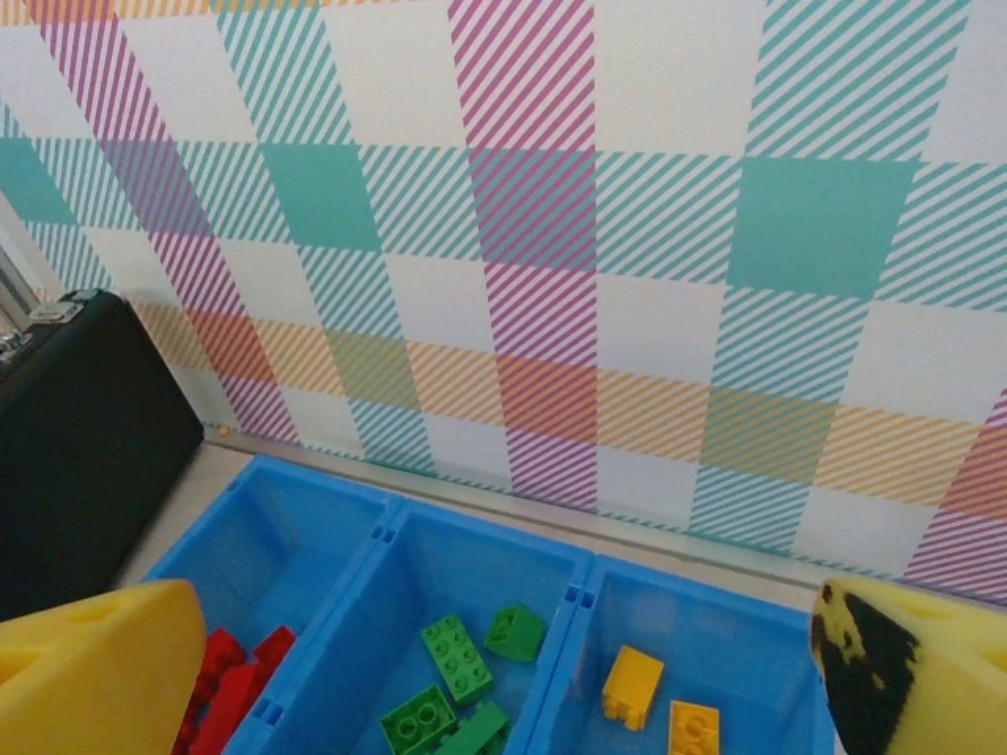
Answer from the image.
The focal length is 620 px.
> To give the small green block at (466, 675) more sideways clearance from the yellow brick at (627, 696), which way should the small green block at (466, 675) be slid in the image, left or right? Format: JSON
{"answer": "left"}
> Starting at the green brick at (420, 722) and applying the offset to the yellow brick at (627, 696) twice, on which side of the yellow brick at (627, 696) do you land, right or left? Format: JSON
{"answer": "right"}
